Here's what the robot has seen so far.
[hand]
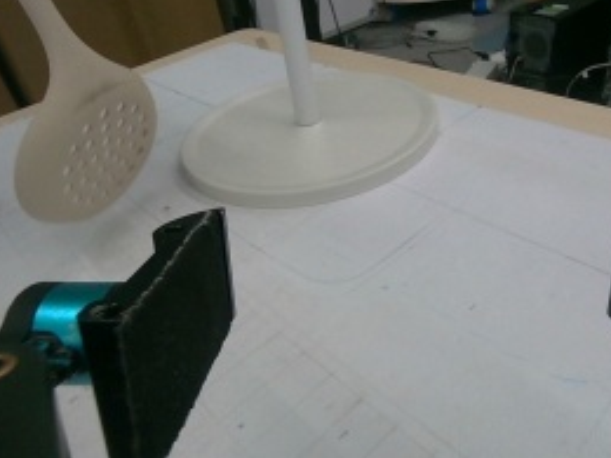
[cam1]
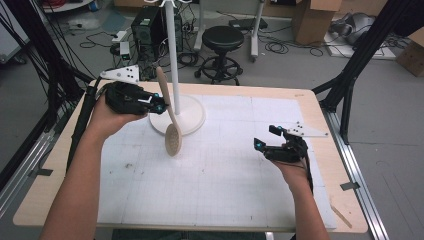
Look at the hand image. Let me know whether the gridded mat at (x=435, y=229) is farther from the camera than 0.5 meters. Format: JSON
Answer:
{"value": false}
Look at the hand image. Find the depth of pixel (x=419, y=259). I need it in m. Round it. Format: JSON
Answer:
{"value_m": 0.28}
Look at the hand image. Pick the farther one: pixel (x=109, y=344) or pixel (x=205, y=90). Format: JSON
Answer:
{"value": "pixel (x=205, y=90)"}
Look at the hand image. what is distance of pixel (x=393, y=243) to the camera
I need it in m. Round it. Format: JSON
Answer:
{"value_m": 0.29}
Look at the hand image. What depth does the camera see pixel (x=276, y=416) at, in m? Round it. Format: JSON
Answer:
{"value_m": 0.22}
